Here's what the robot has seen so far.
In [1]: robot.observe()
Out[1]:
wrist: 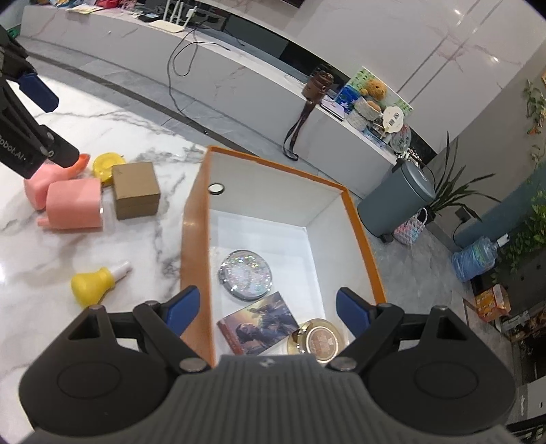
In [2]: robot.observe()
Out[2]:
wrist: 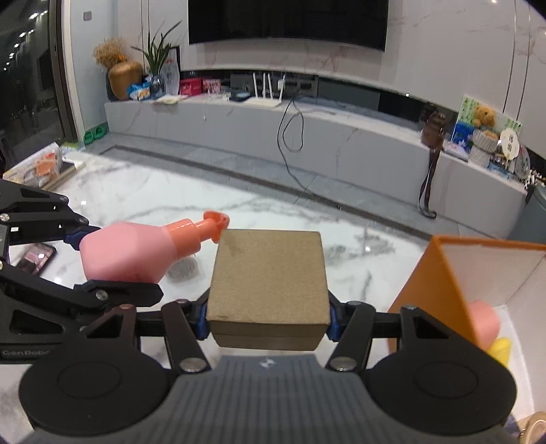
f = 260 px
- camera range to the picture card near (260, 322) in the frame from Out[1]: 11.3 inches
